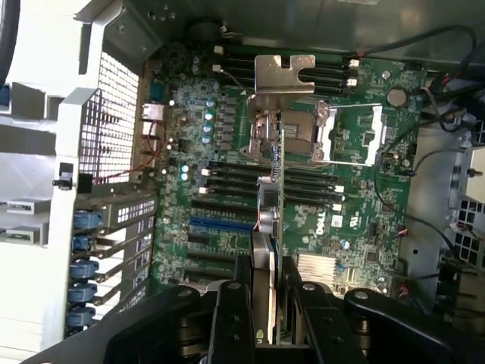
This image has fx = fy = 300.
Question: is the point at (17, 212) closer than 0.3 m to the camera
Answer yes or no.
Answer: no

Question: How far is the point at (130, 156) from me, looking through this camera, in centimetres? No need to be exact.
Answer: 31 cm

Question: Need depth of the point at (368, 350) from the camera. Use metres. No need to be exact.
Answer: 0.10 m

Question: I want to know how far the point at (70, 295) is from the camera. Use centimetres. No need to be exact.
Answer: 23 cm

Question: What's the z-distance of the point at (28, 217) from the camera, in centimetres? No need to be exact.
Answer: 38 cm

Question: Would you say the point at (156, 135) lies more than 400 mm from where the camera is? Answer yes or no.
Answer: no

